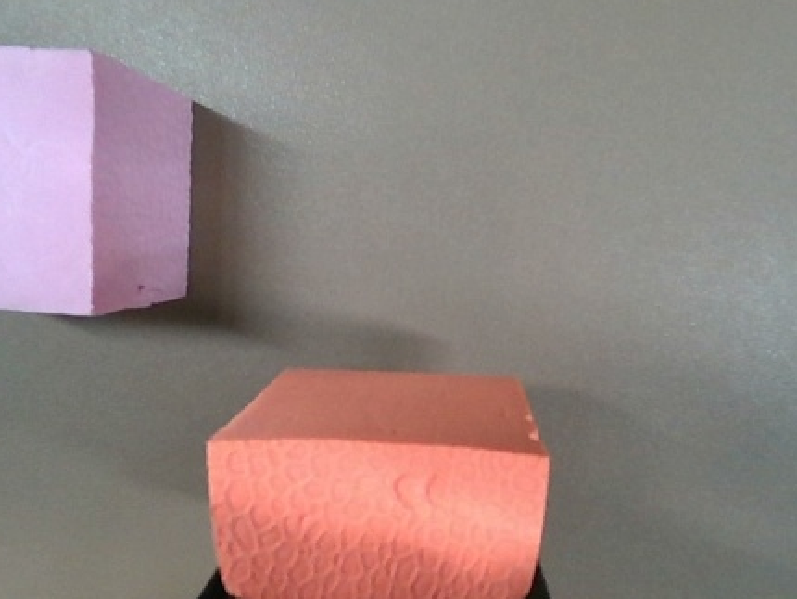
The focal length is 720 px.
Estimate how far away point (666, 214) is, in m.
0.215
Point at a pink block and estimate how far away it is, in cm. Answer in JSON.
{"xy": [8, 177], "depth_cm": 16.1}
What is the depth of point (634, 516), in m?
0.228
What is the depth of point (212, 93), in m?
0.215
